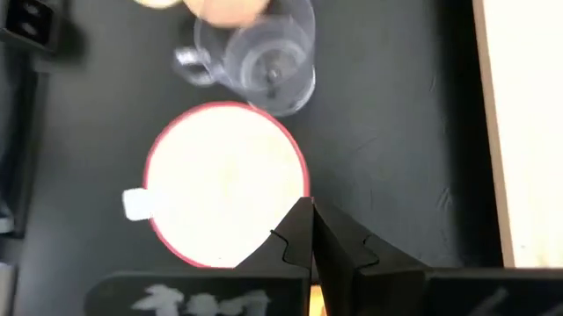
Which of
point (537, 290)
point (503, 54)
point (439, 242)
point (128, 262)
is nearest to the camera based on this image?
point (537, 290)

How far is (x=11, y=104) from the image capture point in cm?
28.7

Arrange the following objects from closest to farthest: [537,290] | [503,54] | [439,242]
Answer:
1. [537,290]
2. [503,54]
3. [439,242]

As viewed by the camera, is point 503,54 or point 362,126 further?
point 362,126

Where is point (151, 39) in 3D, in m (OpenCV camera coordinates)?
(-0.125, -0.114, 0.268)

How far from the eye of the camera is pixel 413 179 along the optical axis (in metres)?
0.228

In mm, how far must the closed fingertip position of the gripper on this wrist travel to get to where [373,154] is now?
142

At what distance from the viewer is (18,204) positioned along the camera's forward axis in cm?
27.9

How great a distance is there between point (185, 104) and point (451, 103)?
0.227 meters

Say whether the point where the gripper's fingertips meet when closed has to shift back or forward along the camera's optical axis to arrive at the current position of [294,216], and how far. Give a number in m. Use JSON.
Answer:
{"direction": "back", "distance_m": 0.024}

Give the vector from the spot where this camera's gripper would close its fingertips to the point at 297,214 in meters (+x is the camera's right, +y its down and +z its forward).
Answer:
(-0.006, -0.001, -0.022)

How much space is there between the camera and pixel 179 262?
0.823 feet

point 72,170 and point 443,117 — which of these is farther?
point 72,170

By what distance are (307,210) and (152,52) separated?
249mm

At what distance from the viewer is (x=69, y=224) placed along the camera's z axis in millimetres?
269

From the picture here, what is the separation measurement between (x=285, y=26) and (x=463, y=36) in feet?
0.476

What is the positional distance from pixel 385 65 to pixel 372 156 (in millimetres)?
78

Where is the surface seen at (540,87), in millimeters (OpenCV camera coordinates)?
(163, -45, 178)

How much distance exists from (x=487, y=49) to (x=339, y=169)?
0.425ft

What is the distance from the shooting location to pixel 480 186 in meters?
0.219

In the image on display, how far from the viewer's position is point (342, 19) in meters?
0.244

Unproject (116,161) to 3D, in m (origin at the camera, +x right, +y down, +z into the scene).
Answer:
(-0.157, 0.002, 0.266)

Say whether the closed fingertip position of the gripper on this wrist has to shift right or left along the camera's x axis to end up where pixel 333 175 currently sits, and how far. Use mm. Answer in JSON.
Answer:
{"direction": "right", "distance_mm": 32}

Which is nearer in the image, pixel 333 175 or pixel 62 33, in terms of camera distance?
pixel 333 175

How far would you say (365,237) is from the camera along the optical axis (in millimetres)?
71

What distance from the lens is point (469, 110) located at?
0.737 feet

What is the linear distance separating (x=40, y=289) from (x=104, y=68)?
22.1 cm
